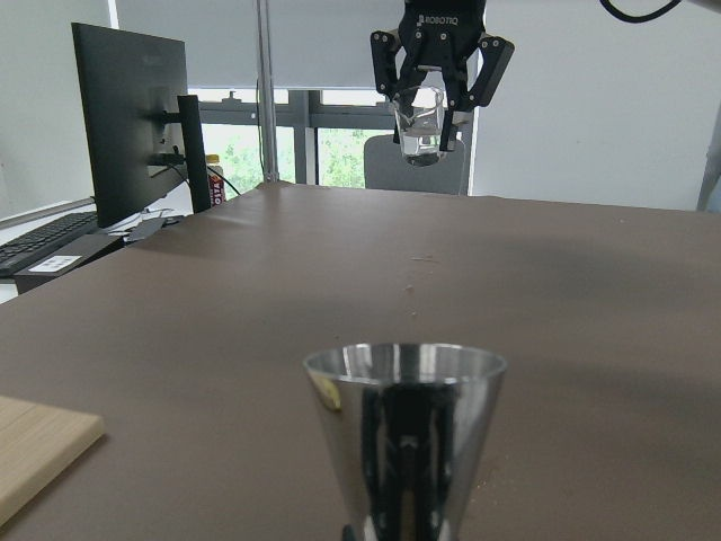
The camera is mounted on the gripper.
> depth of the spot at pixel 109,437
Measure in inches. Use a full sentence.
Along the camera's viewing axis, the spot at pixel 109,437 is 16.8 in out.
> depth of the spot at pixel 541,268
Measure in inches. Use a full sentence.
Along the camera's viewing axis, the spot at pixel 541,268 is 31.8 in out.
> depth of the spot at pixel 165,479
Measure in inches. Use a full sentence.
Along the camera's viewing axis, the spot at pixel 165,479 is 15.2 in out.
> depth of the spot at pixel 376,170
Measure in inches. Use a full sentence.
Along the camera's viewing axis, the spot at pixel 376,170 is 91.4 in out.
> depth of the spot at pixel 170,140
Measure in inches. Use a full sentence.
Along the camera's viewing axis, the spot at pixel 170,140 is 44.6 in out.
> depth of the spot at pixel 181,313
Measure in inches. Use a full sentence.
Along the camera's viewing axis, the spot at pixel 181,313 is 25.4 in out.
